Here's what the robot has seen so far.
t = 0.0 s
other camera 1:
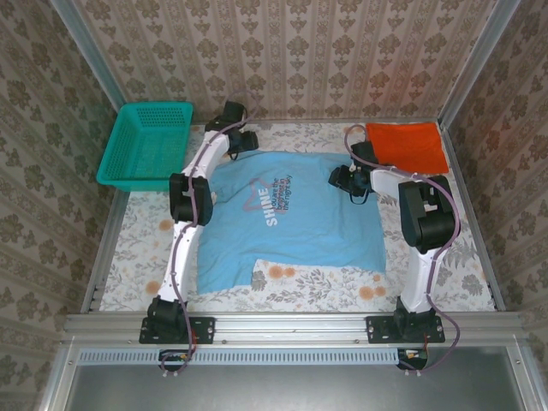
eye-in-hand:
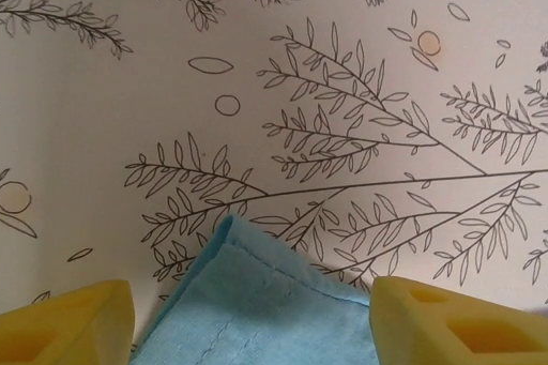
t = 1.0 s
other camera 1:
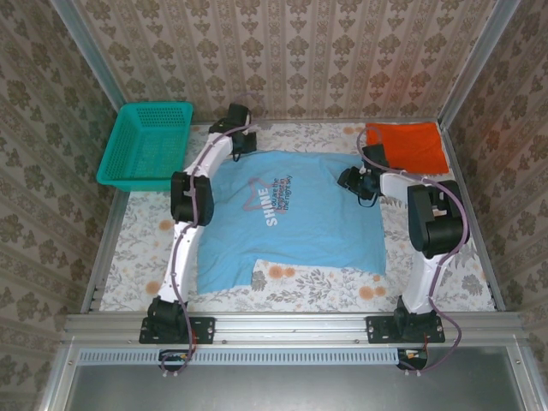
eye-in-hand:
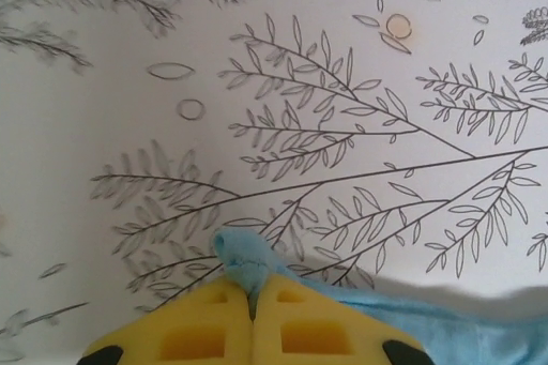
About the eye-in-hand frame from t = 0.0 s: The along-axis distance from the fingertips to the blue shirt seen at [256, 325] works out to 0.6 cm.
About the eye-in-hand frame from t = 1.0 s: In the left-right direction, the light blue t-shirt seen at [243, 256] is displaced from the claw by 0.2 cm to the left.
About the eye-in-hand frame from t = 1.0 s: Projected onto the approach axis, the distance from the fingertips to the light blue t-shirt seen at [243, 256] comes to 0.8 cm.
